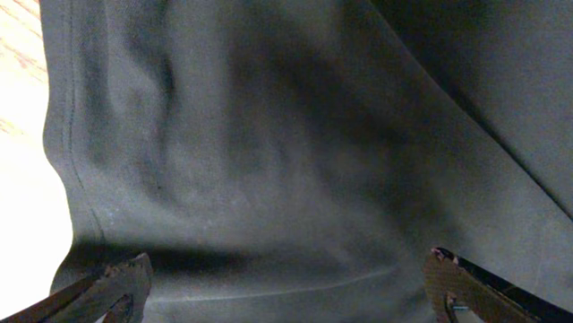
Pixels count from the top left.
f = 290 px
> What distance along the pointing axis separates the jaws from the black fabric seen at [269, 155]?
About 9.7 centimeters.
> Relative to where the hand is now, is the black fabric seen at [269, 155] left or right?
For the black fabric seen at [269, 155], it's left.
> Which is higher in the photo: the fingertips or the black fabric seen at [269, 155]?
The black fabric seen at [269, 155] is higher in the photo.
